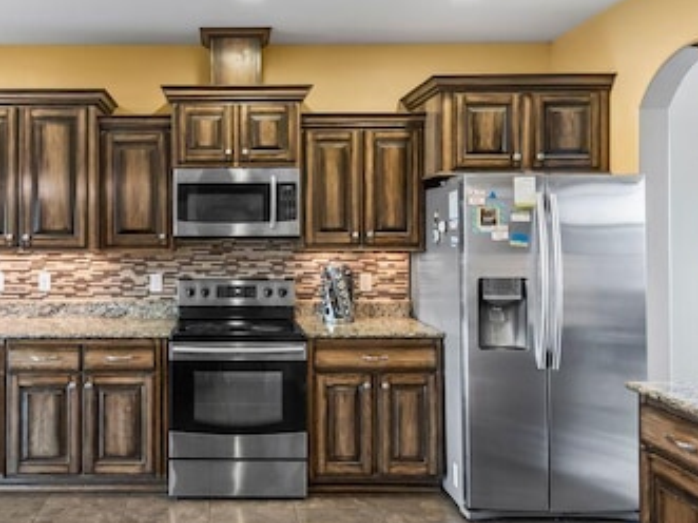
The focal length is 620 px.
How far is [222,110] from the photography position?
3.60 metres

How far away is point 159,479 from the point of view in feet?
11.2

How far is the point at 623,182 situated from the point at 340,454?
2.05 m

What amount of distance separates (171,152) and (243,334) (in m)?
1.17

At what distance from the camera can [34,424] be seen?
10.7 ft

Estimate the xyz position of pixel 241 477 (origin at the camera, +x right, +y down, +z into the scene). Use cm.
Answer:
(-61, 118, 342)

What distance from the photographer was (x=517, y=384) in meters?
3.45

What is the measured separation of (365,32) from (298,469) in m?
2.63

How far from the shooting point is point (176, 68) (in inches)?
154

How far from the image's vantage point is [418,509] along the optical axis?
3.52 metres

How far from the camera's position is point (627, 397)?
357 cm

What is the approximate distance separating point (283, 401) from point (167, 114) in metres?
1.83

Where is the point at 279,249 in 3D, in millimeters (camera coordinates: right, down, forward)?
(-467, -78, 4005)

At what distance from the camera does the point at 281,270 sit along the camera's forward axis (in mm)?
4077

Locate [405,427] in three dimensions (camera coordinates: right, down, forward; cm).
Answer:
(28, 92, 366)

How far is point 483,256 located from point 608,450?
1157 mm

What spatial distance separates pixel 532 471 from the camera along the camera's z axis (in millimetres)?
3477

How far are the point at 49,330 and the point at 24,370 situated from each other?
0.86 ft
